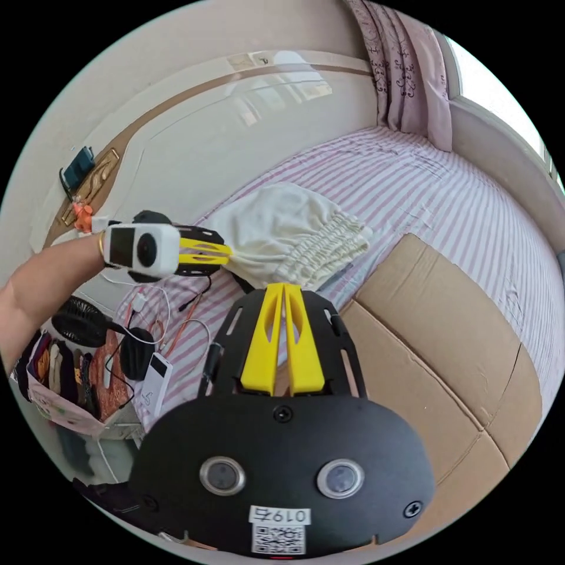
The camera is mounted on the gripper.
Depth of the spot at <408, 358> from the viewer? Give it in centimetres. About 22.5 centimetres from the camera.
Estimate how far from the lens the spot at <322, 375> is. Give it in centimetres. Somewhere near 6.3 centimetres.
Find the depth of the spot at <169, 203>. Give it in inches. The spot at <169, 203> sits about 22.0 inches away.
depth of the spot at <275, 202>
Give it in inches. 17.5 inches or so.
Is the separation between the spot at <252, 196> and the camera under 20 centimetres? No
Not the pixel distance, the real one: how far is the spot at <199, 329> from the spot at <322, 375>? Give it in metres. Looks like 0.486 metres.
